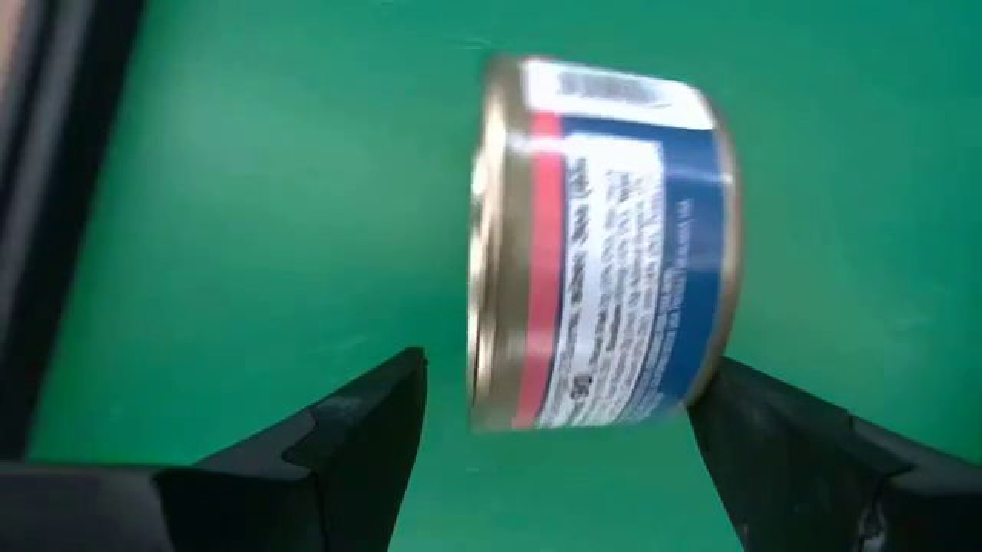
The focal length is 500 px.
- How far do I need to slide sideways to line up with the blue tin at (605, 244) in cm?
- Right 0.7 centimeters.
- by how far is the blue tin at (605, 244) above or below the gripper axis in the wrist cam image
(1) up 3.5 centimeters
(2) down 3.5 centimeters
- 1
